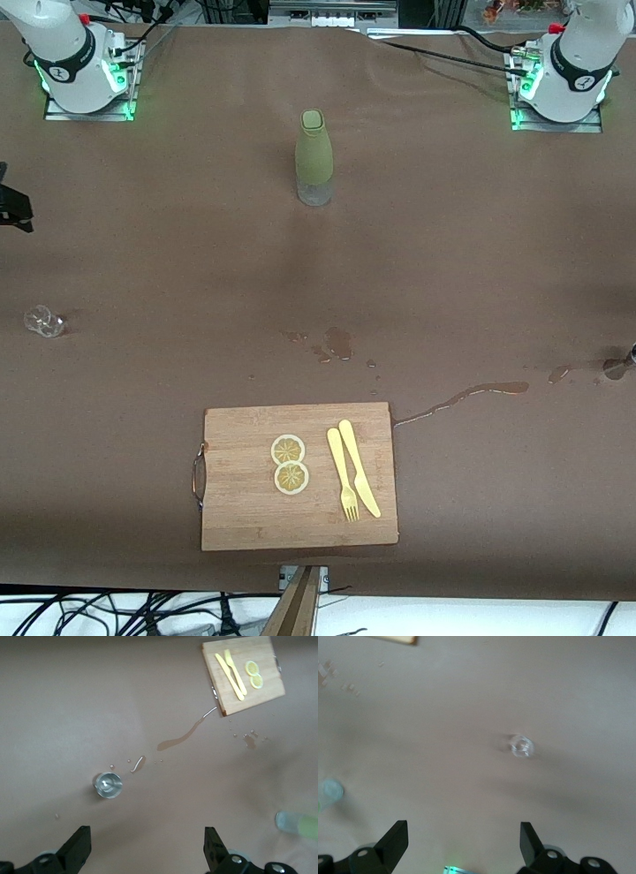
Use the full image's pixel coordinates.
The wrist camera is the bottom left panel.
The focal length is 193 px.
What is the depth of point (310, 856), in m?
0.787
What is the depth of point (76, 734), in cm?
44.3
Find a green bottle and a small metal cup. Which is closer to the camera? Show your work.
Green bottle: at (298, 823), depth ≈ 64.3 cm
Small metal cup: at (108, 785), depth ≈ 44.9 cm
Depths: 44.9 < 64.3
Closer to the camera: small metal cup
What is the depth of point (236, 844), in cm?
62.8
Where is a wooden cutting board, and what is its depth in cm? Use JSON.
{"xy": [263, 695], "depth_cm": 68.9}
